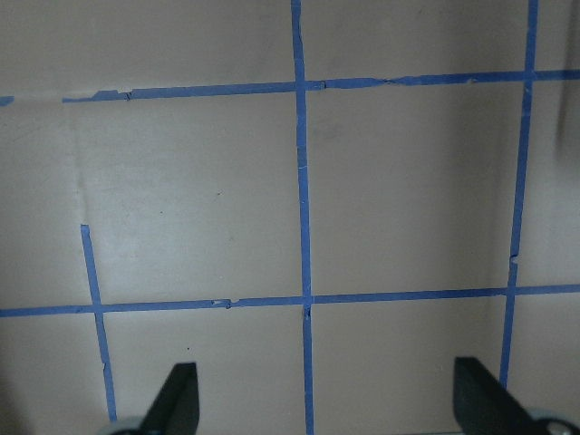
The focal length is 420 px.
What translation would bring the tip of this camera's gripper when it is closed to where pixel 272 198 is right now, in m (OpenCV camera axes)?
(-0.036, -0.079, 0.305)

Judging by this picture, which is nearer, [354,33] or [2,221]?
[354,33]

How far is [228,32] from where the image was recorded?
0.426 m

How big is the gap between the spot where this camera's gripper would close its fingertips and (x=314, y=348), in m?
0.362

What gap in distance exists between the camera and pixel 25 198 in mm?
462

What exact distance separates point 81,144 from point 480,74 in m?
0.430

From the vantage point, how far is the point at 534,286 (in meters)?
0.490

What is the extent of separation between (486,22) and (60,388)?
643mm

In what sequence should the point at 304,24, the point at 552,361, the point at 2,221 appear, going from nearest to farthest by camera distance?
the point at 304,24 → the point at 2,221 → the point at 552,361

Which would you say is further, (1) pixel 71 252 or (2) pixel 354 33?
(1) pixel 71 252

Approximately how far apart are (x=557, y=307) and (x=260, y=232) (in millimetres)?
364

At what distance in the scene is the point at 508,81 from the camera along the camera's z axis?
0.438 metres

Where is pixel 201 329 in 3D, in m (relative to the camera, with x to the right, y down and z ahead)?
(-0.112, 0.137, 0.500)

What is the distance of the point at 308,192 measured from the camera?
1.522 feet

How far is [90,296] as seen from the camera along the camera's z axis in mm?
489

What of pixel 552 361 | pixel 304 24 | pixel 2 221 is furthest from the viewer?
pixel 552 361

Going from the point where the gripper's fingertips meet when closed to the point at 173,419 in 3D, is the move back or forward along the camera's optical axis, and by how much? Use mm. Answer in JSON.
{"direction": "back", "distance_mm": 43}

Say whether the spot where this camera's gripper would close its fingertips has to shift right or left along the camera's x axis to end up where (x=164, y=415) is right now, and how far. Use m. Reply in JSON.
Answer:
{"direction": "left", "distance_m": 0.046}

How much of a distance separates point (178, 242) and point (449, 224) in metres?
0.307

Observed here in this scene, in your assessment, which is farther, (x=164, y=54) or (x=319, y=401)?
(x=319, y=401)

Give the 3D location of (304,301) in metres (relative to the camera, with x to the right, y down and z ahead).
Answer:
(0.011, 0.102, 0.493)

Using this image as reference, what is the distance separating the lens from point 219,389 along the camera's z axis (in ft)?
1.702

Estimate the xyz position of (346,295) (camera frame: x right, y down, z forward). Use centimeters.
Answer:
(6.0, 9.5, 49.2)

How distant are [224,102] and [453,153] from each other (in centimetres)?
25.2

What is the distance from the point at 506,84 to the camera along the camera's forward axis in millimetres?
439

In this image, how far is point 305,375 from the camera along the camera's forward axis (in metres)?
0.515

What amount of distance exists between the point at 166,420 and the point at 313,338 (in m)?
0.408
